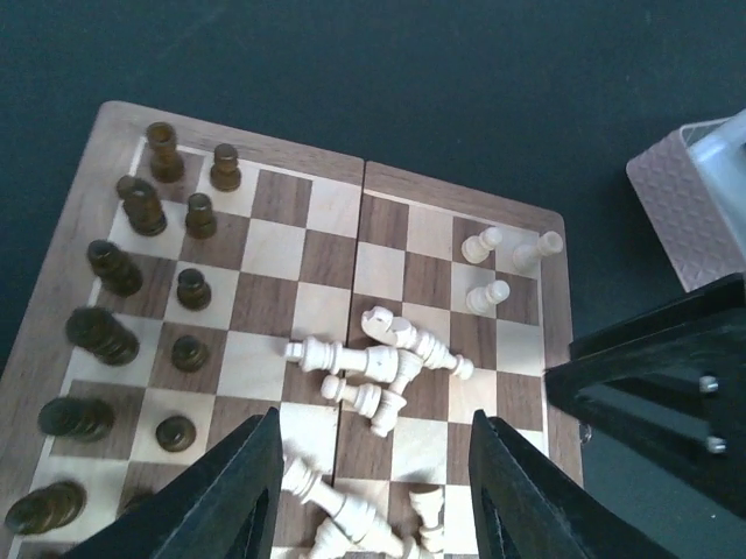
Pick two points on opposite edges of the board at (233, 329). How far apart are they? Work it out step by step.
True span ≈ 28.6 cm
Edges: (21, 330), (568, 328)
Span in pixels = √((568 − 21)² + (330 − 328)²) = 547 px
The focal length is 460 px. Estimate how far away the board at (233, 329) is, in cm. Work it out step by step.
Depth = focal length × true span / span in pixels = 460 × 28.6 / 547 = 24.1 cm
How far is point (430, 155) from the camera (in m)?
0.32
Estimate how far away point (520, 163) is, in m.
0.35
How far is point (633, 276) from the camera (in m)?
0.35
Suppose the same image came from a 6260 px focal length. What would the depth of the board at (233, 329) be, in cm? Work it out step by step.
Depth = focal length × true span / span in pixels = 6260 × 28.6 / 547 = 327.3 cm
